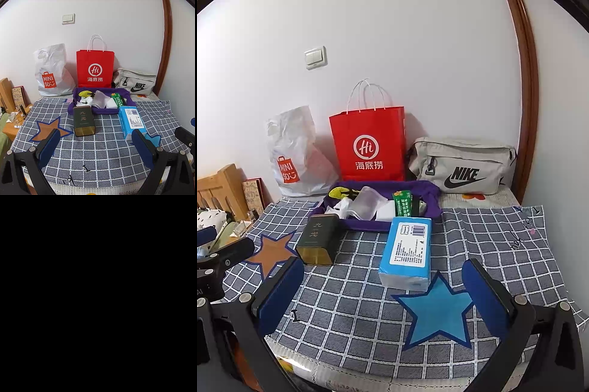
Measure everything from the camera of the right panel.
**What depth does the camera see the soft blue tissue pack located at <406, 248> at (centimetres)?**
That's 34.7 cm.

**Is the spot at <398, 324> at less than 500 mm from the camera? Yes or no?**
yes

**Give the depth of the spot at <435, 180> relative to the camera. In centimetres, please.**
The camera is 59.7 cm from the spot at <435, 180>.

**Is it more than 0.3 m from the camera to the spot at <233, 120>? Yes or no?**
yes

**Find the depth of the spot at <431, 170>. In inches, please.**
Roughly 23.5 in.

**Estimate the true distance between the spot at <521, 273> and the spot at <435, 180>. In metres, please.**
Roughly 0.387 m in a straight line.

